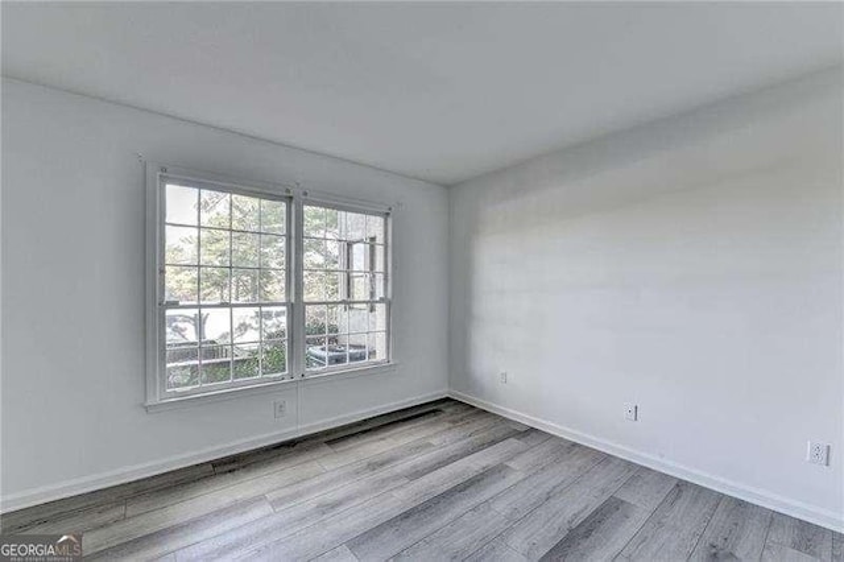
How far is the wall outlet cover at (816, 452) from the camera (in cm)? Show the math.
Opposite edges: (818, 441), (818, 465)
Actual span ~ 12.8 cm
Apparent span = 465 - 441 = 24 px
Focal length ~ 360 px
Distance = focal length * actual span / apparent span = 360 * 12.8 / 24 = 192.0 cm
